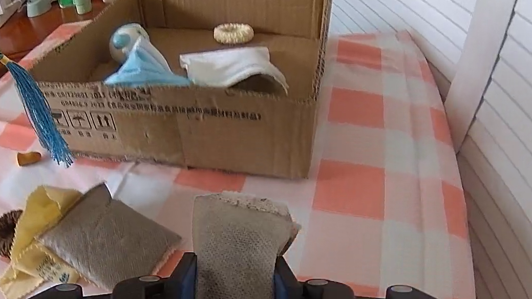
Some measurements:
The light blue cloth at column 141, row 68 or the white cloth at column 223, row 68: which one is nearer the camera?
light blue cloth
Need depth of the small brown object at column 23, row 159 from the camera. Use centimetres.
32.6
